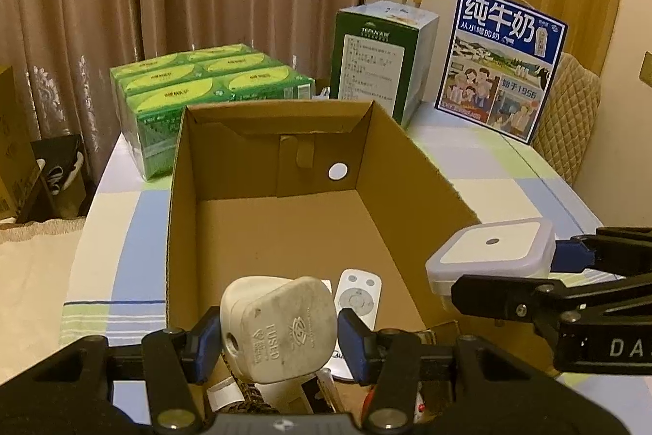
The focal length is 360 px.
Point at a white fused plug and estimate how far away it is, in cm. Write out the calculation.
Position in the image: (279, 334)
Endpoints: (278, 277), (278, 382)
Size in pixels = 382 - 277 = 105 px
Actual size ~ 4.2 cm
Distance from the camera = focal length * actual size / size in pixels = 360 * 4.2 / 105 = 14.4 cm
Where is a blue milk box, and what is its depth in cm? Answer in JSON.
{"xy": [503, 64], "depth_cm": 56.2}
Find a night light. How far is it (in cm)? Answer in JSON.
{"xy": [492, 254], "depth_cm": 15.1}
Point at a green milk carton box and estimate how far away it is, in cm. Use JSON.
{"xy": [382, 55], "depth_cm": 47.3}
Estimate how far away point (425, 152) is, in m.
0.559
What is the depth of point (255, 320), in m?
0.129
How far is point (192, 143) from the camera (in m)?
0.378
